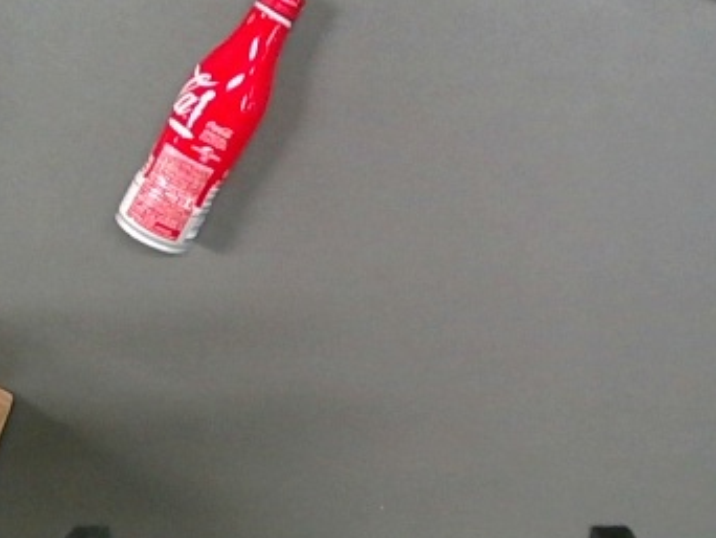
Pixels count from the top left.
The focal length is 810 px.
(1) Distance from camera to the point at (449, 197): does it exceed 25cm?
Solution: yes
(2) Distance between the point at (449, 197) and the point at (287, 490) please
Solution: About 25.0cm apart.
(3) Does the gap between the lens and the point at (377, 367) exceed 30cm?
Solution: yes
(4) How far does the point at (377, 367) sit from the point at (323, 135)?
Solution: I get 17.0cm.
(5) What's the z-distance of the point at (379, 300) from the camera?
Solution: Depth: 57.4cm.
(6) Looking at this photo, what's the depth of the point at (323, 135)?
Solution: Looks like 55.2cm.
